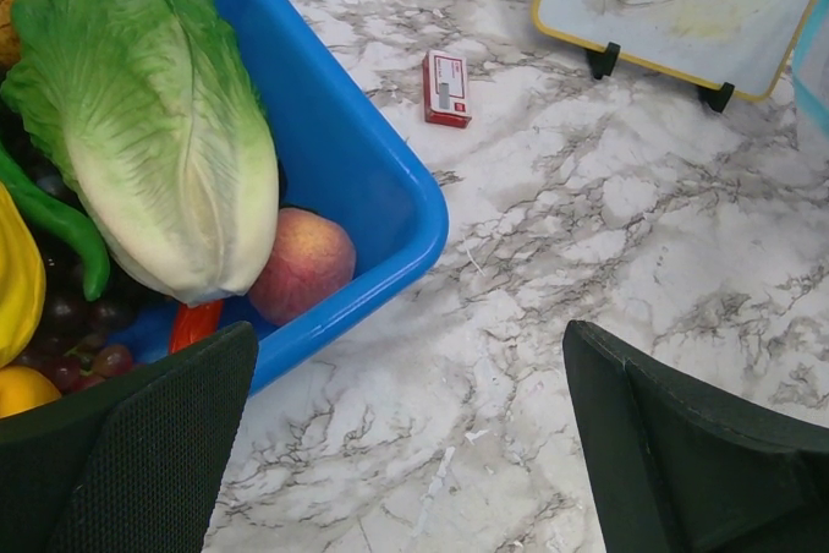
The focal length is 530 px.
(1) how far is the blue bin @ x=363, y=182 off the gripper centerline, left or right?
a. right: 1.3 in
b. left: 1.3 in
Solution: b.
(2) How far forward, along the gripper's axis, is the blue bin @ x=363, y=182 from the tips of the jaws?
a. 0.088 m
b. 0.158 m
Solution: b.
